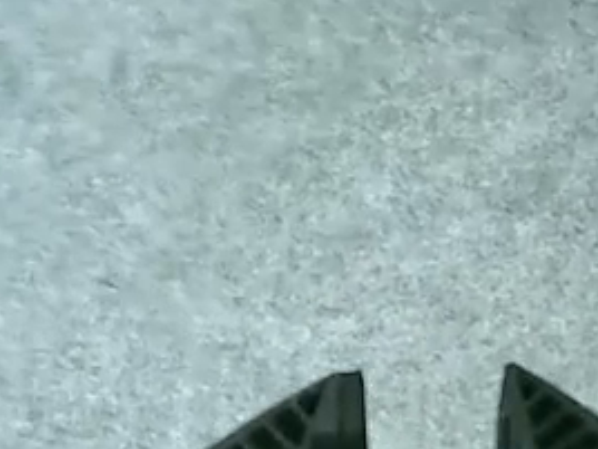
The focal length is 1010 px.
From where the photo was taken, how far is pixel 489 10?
0.996 feet

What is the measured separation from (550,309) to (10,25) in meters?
0.245

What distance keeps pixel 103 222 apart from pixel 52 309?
3.9cm

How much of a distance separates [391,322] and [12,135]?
178 mm

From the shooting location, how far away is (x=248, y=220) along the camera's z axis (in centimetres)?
34.3

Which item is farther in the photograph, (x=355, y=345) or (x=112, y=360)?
(x=112, y=360)

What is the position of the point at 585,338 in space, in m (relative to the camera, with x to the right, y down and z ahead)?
(0.081, 0.032, 0.277)

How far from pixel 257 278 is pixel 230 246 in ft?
0.051

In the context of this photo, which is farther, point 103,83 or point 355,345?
point 103,83

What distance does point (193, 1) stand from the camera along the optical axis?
36.4 cm

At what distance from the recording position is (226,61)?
1.161ft

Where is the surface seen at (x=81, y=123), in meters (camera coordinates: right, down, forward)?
(-0.080, -0.037, 0.386)

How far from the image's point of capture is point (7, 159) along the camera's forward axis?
0.404 meters

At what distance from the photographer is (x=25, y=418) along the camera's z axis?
38.5 centimetres

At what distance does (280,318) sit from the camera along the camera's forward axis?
332 millimetres

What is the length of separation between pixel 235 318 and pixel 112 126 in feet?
0.293

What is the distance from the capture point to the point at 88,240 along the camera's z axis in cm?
37.9

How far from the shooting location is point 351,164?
324 millimetres

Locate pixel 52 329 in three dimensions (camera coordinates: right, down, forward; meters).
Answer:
(-0.089, 0.038, 0.383)
